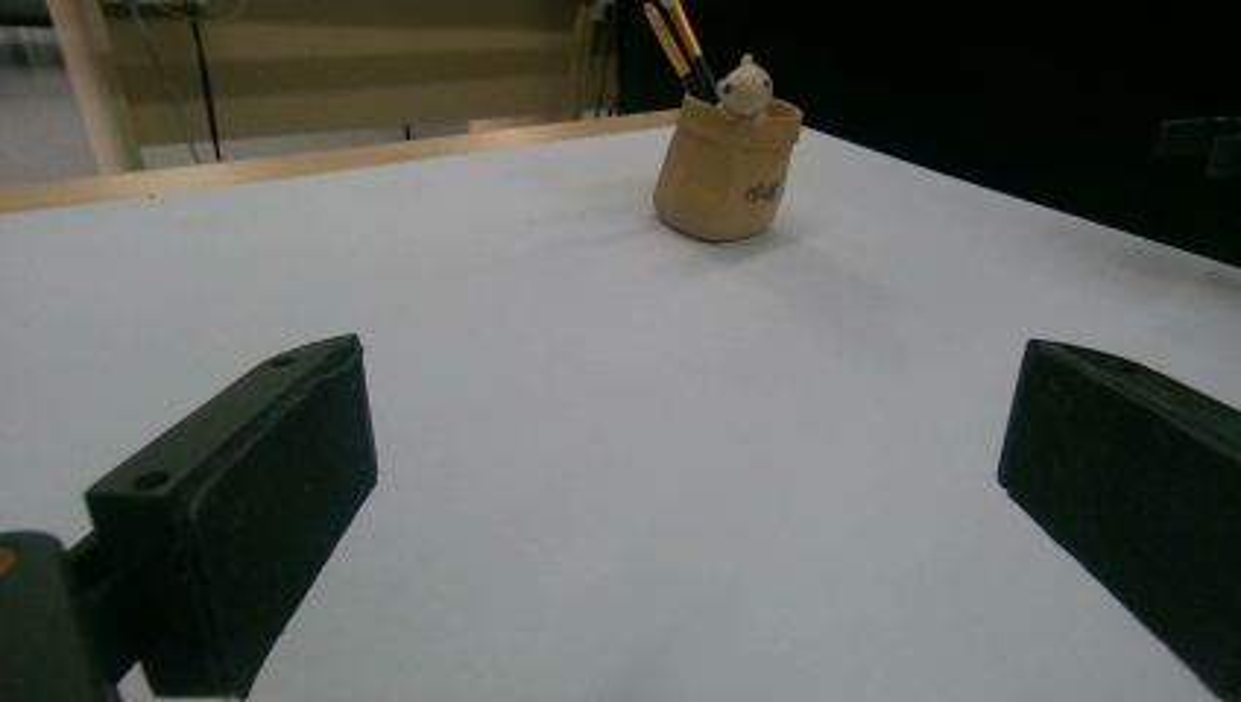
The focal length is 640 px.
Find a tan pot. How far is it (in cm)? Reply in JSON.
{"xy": [730, 153], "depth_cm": 36.7}
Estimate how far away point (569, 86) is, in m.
1.970
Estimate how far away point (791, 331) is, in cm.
31.7
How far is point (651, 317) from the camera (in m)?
0.311
